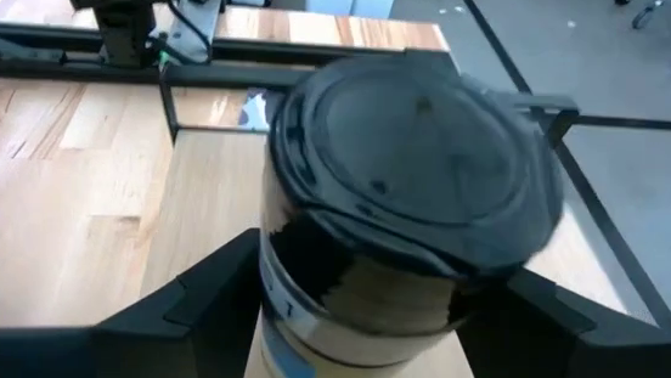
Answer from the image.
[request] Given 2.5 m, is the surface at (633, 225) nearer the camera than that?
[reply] Yes
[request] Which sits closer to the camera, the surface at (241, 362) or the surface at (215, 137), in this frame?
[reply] surface at (241, 362)
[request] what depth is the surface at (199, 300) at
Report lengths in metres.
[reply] 0.07
